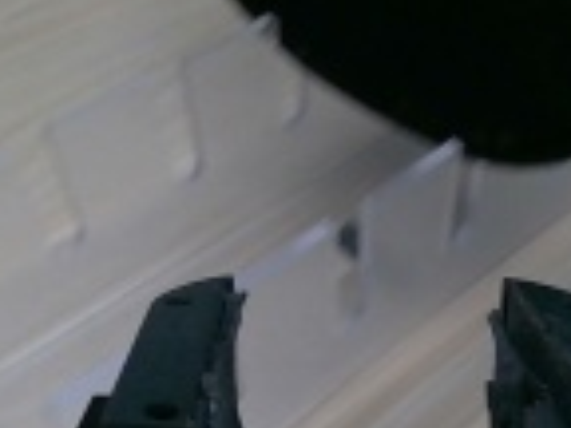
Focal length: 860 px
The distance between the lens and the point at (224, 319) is 10.0 centimetres.
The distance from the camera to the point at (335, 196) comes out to 27.8 centimetres.
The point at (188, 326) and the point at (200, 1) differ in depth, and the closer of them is the point at (188, 326).
